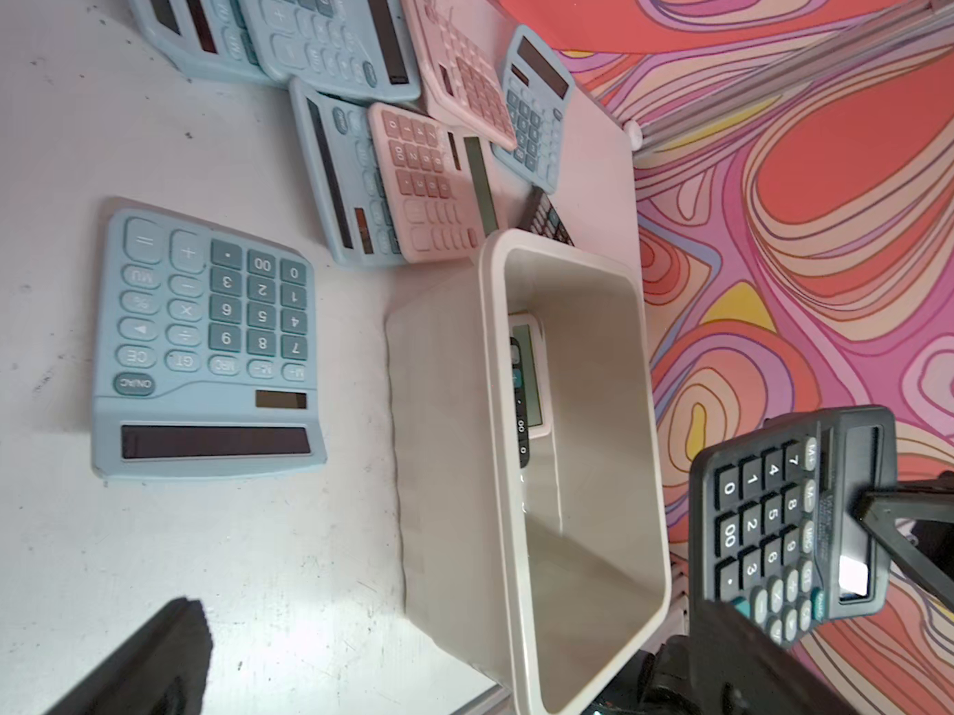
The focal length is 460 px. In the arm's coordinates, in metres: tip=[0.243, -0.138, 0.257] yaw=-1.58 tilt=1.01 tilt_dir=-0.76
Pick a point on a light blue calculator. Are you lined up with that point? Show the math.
Light blue calculator: pixel (203, 389)
Going straight down, the gripper lands at: (154, 526)
Error right in the picture ≈ 0.009 m
Error up in the picture ≈ 0.071 m
Picture right, in the arm's axes = (cos(yaw), sin(yaw)) = (cos(-1.58), sin(-1.58)) = (-0.009, -1.000)
Picture up, in the arm's axes = (-sin(yaw), cos(yaw)) = (1.000, -0.009)
Move = error right * picture right + error up * picture up = 0.009 * (-0.009, -1.000) + 0.071 * (1.000, -0.009) = (0.071, -0.010) m
New position = tip + move = (0.243, -0.138) + (0.071, -0.010) = (0.314, -0.148) m
Distance to move = sqrt(0.071^2 + (-0.010)^2) = 0.072 m
Lined up (within 0.02 m)? 0.072 >= 0.02, so no
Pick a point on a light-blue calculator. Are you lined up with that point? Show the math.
Light-blue calculator: pixel (331, 126)
Going straight down, the gripper lands at: (154, 526)
Error right in the picture ≈ 0.073 m
Error up in the picture ≈ 0.260 m
Picture right, in the arm's axes = (cos(yaw), sin(yaw)) = (cos(-1.58), sin(-1.58)) = (-0.009, -1.000)
Picture up, in the arm's axes = (-sin(yaw), cos(yaw)) = (1.000, -0.009)
Move = error right * picture right + error up * picture up = 0.073 * (-0.009, -1.000) + 0.260 * (1.000, -0.009) = (0.259, -0.075) m
New position = tip + move = (0.243, -0.138) + (0.259, -0.075) = (0.502, -0.213) m
Distance to move = sqrt(0.259^2 + (-0.075)^2) = 0.270 m
Lined up (within 0.02 m)? 0.270 >= 0.02, so no
